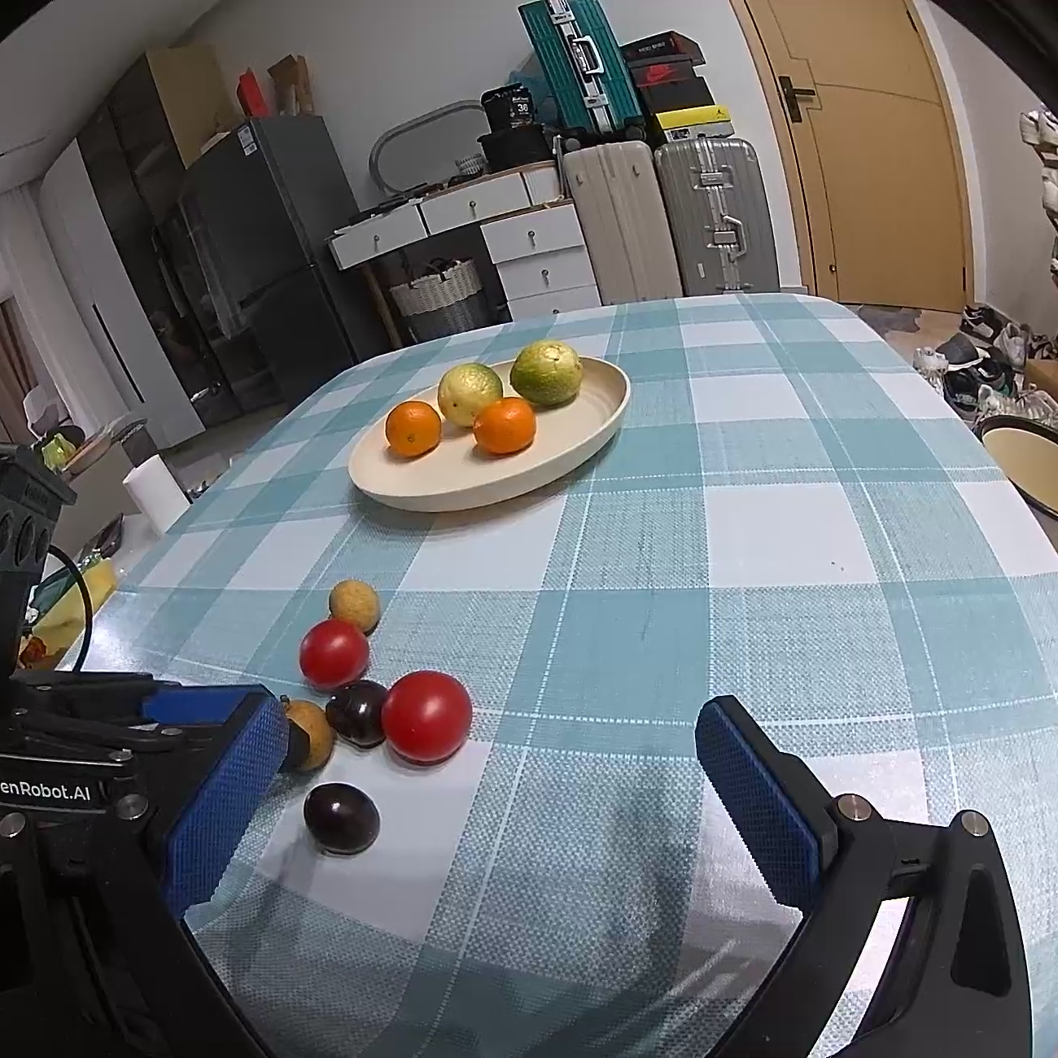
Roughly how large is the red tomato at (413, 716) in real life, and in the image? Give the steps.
True size ≈ 3.4 cm
Edges: (382, 716), (471, 716)
Size in pixels = 471 - 382 = 89 px
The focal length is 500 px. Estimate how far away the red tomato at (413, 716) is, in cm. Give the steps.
Depth = focal length * true size / size in pixels = 500 * 3.4 / 89 = 19.1 cm
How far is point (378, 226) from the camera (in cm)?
179.4
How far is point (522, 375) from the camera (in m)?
0.376
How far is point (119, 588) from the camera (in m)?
0.434
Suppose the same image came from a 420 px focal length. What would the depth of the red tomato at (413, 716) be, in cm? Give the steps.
Depth = focal length * true size / size in pixels = 420 * 3.4 / 89 = 16.0 cm
